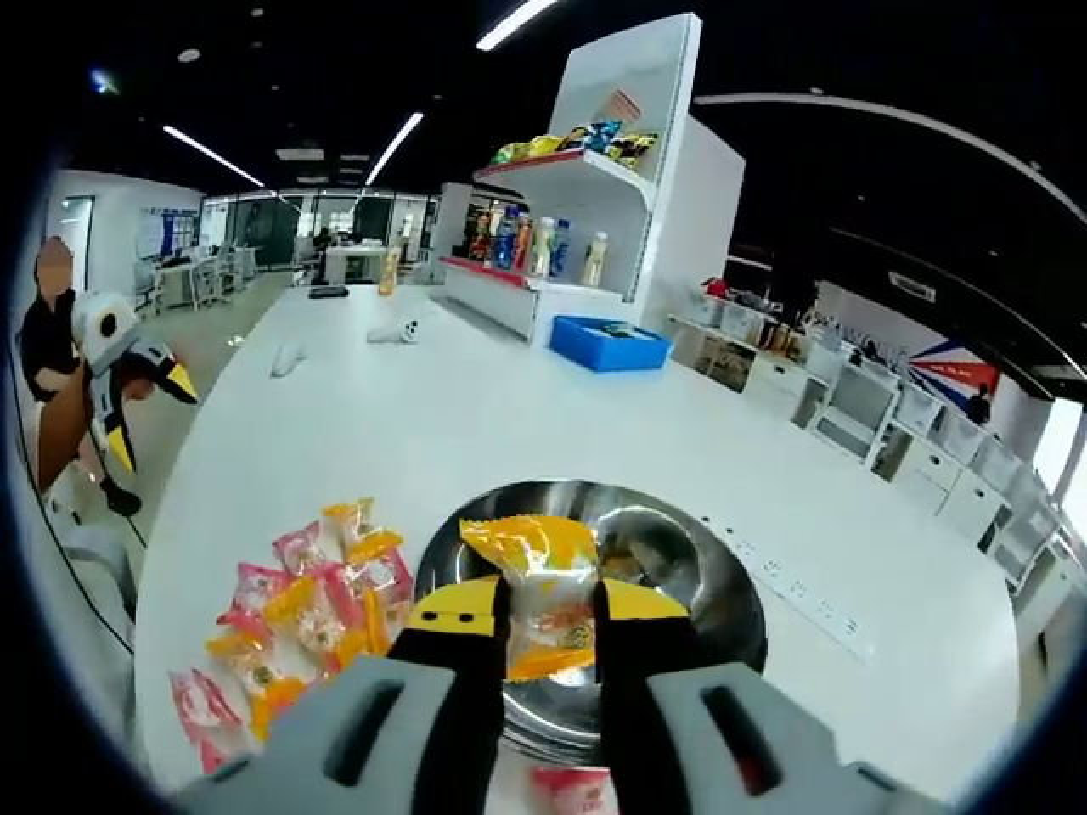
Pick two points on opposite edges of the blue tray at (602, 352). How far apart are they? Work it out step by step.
Physical size: about 32.1 cm
Edges: (550, 340), (669, 351)
Apparent size = sqrt((669 - 550)^2 + (351 - 340)^2) = 120 px
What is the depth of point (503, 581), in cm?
10.1
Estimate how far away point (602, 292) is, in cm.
97.7
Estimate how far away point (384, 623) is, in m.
0.178
